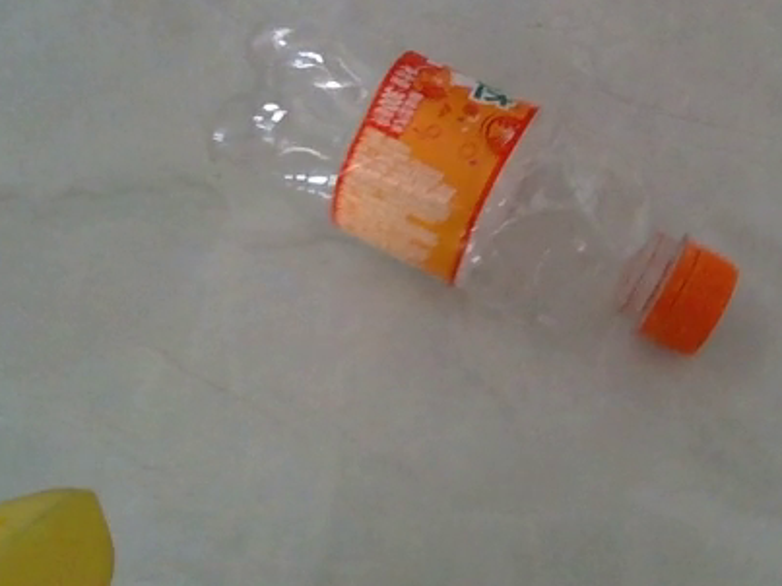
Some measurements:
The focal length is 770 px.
If a robot asked for the leftmost of the orange cap @ (691, 297) and the bottle @ (464, 208) picked the orange cap @ (691, 297), did it make a mistake?

yes

If we keep only the pixel columns to the right of the orange cap @ (691, 297)'s center, is the bottle @ (464, 208)'s center kept?

no

